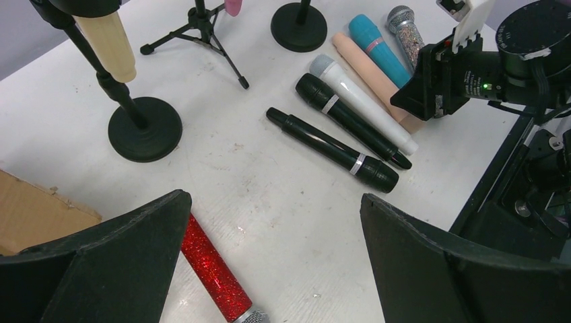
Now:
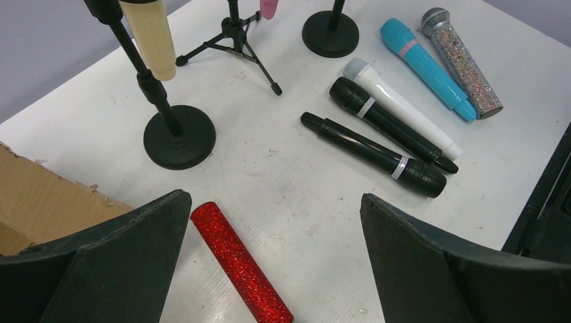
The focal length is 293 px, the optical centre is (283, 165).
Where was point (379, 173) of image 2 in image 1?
[338, 168]
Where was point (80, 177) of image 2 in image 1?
[42, 168]
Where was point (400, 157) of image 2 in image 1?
[358, 154]
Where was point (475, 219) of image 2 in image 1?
[423, 212]
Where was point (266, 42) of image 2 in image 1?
[235, 32]
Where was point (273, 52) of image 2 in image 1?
[241, 44]
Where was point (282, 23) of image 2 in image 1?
[252, 13]
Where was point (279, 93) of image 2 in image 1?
[246, 86]
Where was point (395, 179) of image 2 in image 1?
[353, 174]
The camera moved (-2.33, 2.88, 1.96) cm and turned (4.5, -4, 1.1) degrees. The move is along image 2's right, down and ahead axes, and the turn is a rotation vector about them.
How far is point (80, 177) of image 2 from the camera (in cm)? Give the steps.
Same point in image 1: (42, 168)
Lens distortion: small
Corrected for the turn = (42, 168) rotated by (-4.5, 4, -1.1) degrees = (74, 195)
Disparity in y = 195 - 177 = 18 px
Pixels from centre = 195 - 165 = 30 px
Depth = (focal length * move down - pixels from centre * move ahead) / disparity = (293 * 2.88 - 30 * 1.96) / 18 = (843.84 - 58.8) / 18 = 785.04 / 18 = 43.6 cm
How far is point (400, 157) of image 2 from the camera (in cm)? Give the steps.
Same point in image 1: (358, 154)
Lens distortion: small
Corrected for the turn = (358, 154) rotated by (-4.5, 4, -1.1) degrees = (380, 175)
Disparity in x = 380 - 400 = -20 px
Pixels from centre = 380 - 283 = 97 px
Depth = (focal length * move right - pixels from centre * move ahead) / disparity = (293 * (-2.33) - 97 * 1.96) / (-20) = (-682.69 - 190.12) / (-20) = -872.81 / (-20) = 43.6 cm
